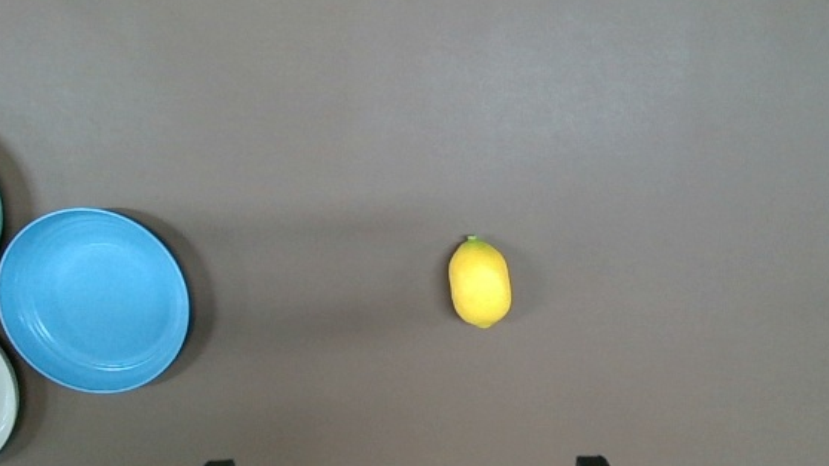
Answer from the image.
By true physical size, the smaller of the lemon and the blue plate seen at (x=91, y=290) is the lemon.
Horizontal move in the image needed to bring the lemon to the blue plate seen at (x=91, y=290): left.
